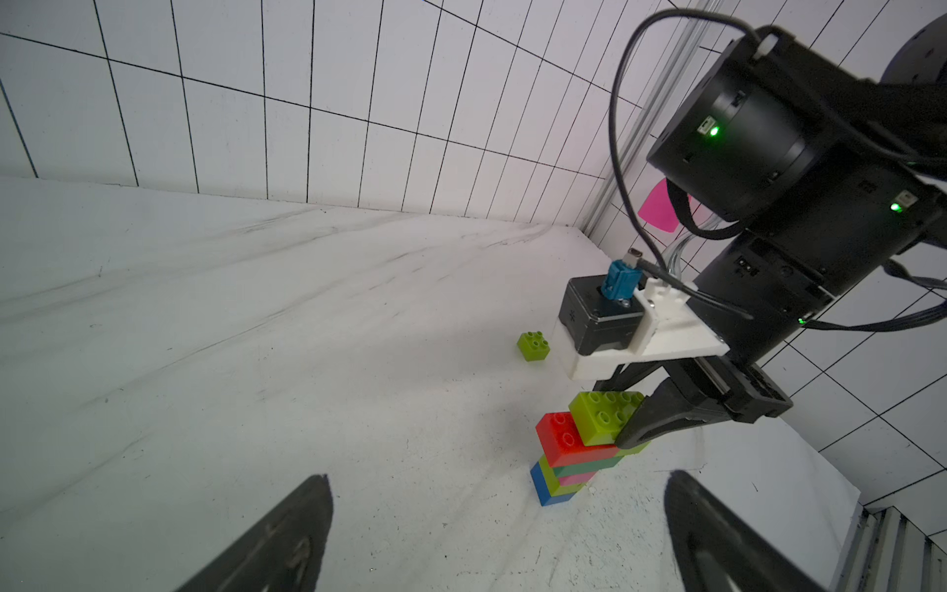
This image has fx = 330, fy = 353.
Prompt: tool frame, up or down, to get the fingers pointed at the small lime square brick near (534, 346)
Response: Shift down.

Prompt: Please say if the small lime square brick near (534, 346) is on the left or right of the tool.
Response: Hmm, right.

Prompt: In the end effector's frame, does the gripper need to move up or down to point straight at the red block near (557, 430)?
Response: In the gripper's frame, pointing straight at the red block near (557, 430) requires the gripper to move down.

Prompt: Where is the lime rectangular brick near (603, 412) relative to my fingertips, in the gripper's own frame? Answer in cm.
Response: Move the gripper 8.3 cm right, 9.3 cm down and 12.0 cm forward.

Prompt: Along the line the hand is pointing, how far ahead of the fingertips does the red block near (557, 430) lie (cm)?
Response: Something like 12.2 cm.

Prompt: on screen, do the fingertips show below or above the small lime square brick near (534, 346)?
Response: The fingertips appear below the small lime square brick near (534, 346) in the frame.

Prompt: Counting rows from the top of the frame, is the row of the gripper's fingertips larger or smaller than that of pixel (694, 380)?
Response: The row number is larger for the gripper's fingertips.

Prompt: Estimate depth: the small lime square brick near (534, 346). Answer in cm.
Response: Somewhere near 42.8 cm.

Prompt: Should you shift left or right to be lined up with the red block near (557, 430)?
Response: From what I can see, right.

